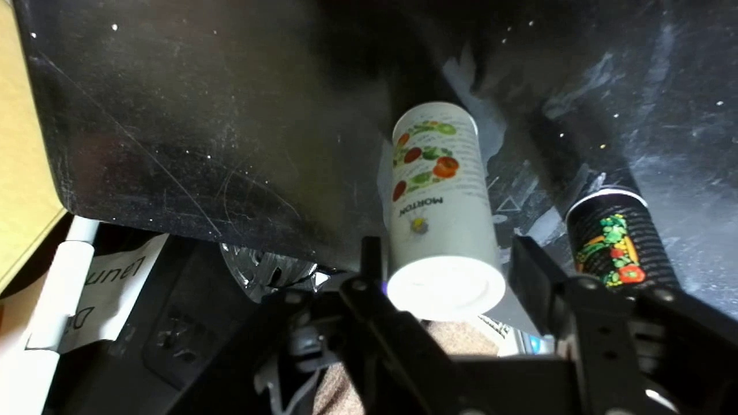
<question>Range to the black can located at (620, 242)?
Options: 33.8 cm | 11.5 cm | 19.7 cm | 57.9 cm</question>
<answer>19.7 cm</answer>
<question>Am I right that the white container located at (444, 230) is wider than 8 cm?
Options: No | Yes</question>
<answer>No</answer>
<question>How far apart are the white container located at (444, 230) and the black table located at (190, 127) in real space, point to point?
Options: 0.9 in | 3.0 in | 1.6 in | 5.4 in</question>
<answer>5.4 in</answer>
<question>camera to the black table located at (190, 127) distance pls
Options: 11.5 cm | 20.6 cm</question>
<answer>20.6 cm</answer>
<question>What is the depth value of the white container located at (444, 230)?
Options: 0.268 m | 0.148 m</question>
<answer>0.148 m</answer>
